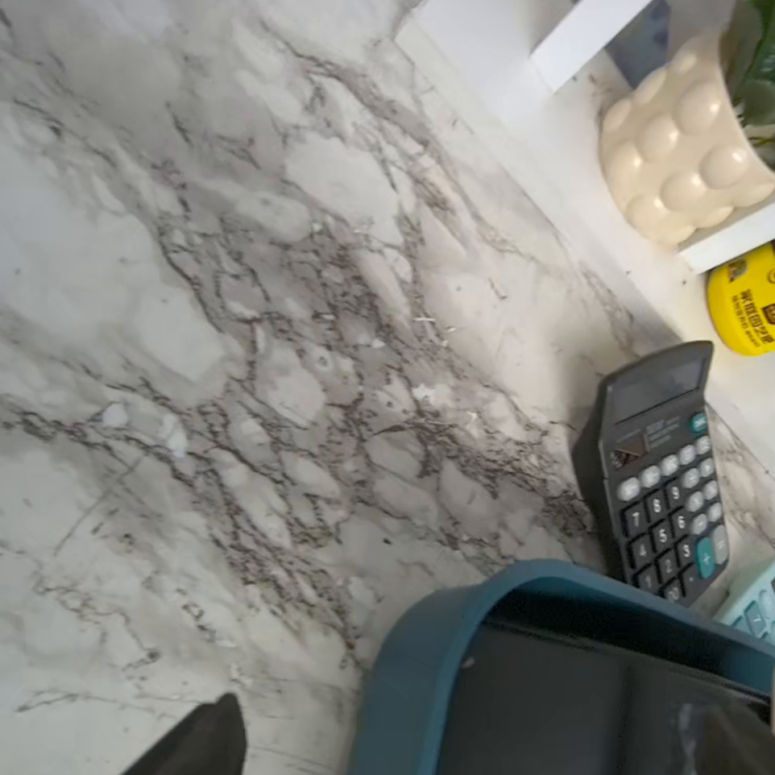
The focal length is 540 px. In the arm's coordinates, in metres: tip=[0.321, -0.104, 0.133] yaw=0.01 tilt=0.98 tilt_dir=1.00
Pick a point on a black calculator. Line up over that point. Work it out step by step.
Black calculator: pixel (646, 473)
Going straight down, the gripper lands at: (244, 669)
Error right in the image ≈ 0.198 m
Error up in the image ≈ 0.084 m
Image right, in the arm's axes = (cos(yaw), sin(yaw)) = (cos(0.01), sin(0.01)) = (1.000, 0.010)
Image up, in the arm's axes = (-sin(yaw), cos(yaw)) = (-0.010, 1.000)
Move = error right × image right + error up × image up = 0.198 × (1.000, 0.010) + 0.084 × (-0.010, 1.000) = (0.197, 0.086) m
Goal = tip + move = (0.321, -0.104) + (0.197, 0.086) = (0.518, -0.018) m
Length of the move = √(0.197² + 0.086²) = 0.215 m
Already lined up (within 0.02 m)? 0.215 ≥ 0.02, so no
